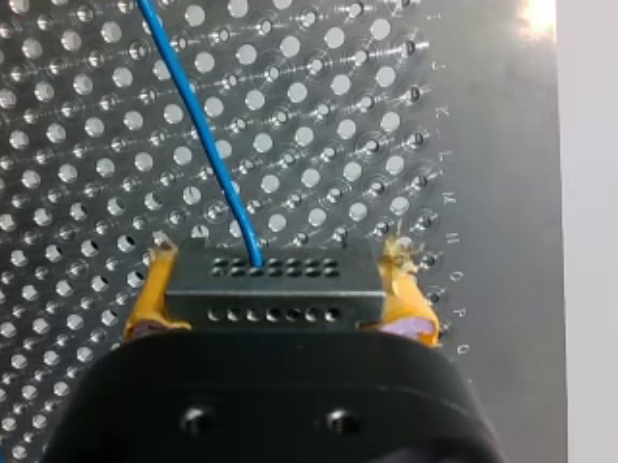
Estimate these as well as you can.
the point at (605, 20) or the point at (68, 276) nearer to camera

the point at (605, 20)

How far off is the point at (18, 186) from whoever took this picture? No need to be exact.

~28 cm

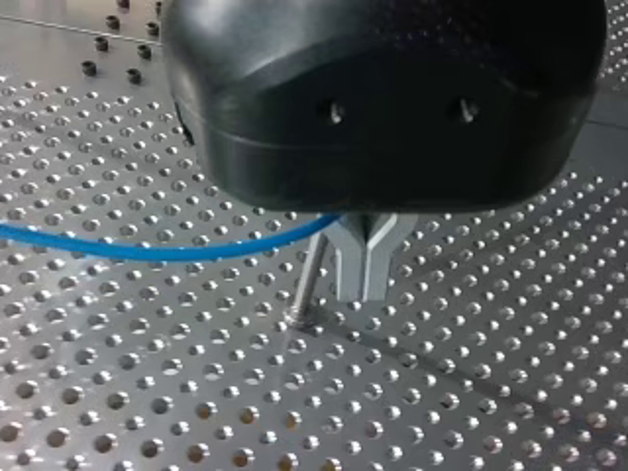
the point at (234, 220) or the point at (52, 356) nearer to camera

the point at (52, 356)

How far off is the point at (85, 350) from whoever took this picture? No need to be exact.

~29 cm

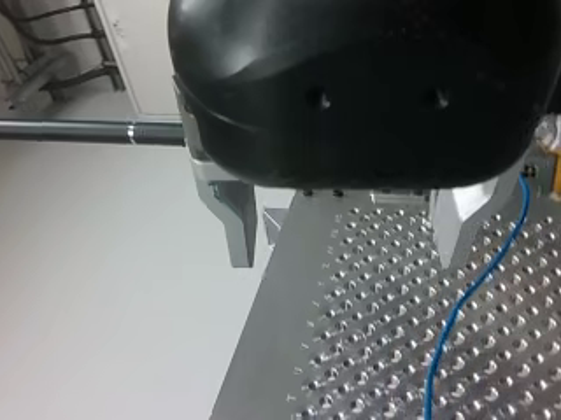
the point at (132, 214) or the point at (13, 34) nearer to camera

the point at (132, 214)

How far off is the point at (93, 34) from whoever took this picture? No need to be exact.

~211 cm

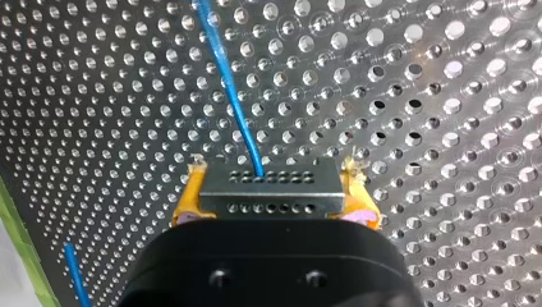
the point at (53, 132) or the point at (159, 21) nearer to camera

the point at (159, 21)

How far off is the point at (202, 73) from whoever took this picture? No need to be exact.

~26 cm

